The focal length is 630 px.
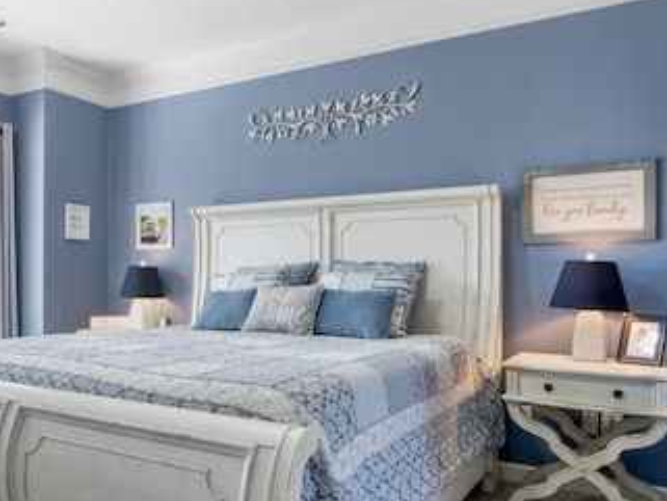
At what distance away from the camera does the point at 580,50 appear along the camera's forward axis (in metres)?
3.59

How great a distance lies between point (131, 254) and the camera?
4.86m

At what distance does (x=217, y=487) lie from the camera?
148cm

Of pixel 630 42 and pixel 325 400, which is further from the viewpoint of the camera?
pixel 630 42

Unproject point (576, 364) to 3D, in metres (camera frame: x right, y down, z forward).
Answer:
(1.04, 0.51, 3.00)

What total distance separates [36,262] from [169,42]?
1845 millimetres

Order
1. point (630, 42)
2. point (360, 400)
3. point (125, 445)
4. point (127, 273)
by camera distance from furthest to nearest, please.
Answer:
point (127, 273), point (630, 42), point (360, 400), point (125, 445)

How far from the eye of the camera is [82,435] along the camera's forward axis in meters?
1.71

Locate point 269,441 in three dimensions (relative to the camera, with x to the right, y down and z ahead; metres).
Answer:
(-0.15, 0.44, 1.45)

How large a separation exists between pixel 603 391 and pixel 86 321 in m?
3.58

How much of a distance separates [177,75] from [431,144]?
2018mm

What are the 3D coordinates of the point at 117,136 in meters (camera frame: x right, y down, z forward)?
(-1.75, -0.92, 4.95)

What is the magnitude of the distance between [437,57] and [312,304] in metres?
1.66

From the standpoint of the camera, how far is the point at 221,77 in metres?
4.55

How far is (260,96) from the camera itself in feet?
14.5

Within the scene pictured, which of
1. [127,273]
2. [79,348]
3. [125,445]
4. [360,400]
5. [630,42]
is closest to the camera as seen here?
[125,445]

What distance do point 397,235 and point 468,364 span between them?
35.9 inches

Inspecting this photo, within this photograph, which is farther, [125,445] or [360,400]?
[360,400]

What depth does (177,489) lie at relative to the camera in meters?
1.53

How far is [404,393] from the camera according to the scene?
7.62ft

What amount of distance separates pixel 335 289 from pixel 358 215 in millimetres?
667

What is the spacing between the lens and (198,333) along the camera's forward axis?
3.25 meters

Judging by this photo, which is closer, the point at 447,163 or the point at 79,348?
the point at 79,348
